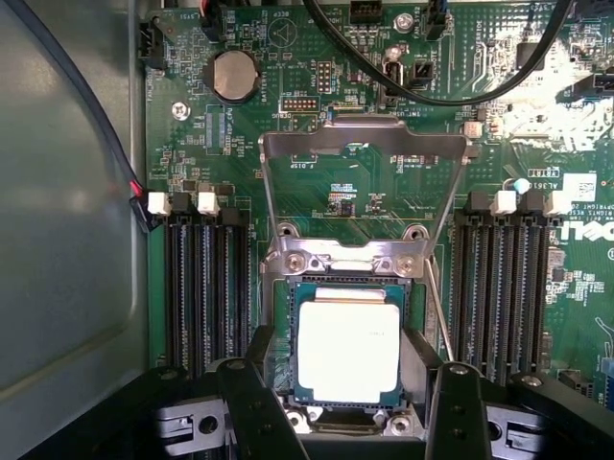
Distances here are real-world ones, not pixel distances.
Between the spot at (262, 224) and the spot at (20, 22), the distance is 102 mm.
Between the spot at (321, 253) and the spot at (572, 152), the distance is 112 mm.
Between the spot at (273, 79) and the spot at (220, 239), the distance is 73 mm.
Checking the spot at (20, 22) against the spot at (220, 239), the one with less depth is the spot at (20, 22).
Looking through the camera, the spot at (262, 224) is about 167 mm away.
